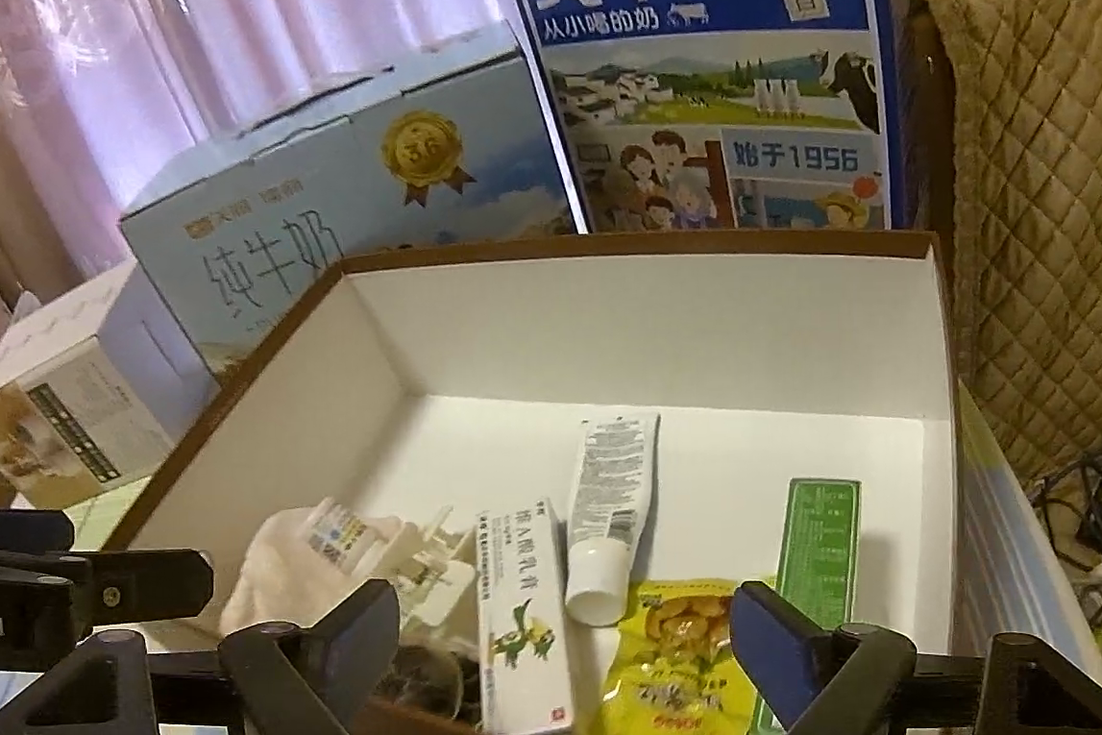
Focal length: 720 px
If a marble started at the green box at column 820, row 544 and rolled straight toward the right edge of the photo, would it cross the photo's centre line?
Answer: no
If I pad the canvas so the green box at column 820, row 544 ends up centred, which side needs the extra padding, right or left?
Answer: right
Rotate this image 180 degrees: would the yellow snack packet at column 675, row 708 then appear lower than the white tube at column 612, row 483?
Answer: no
